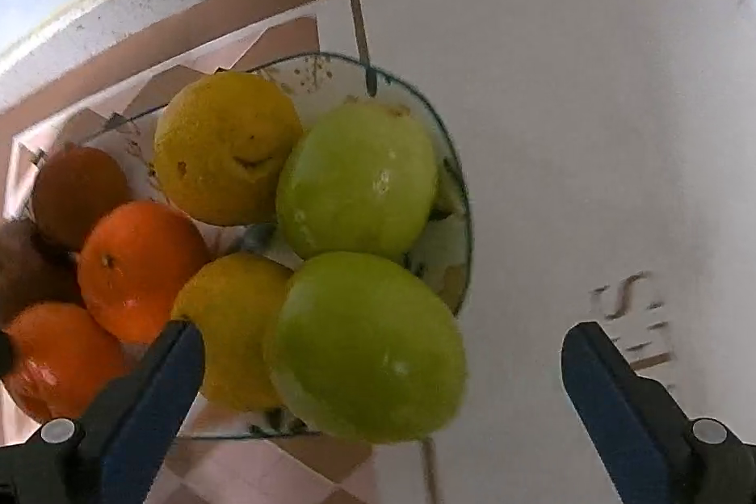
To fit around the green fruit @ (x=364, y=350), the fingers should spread 2.1 inches.
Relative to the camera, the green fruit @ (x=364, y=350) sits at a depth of 4.6 inches.
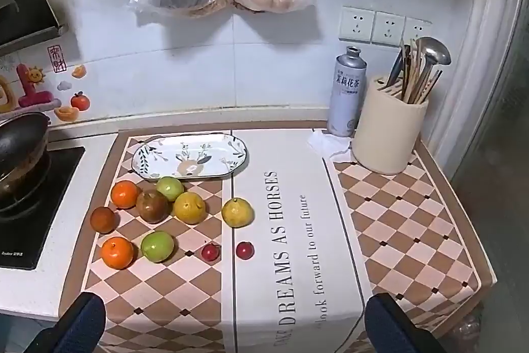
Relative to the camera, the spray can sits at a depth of 25.7 inches.
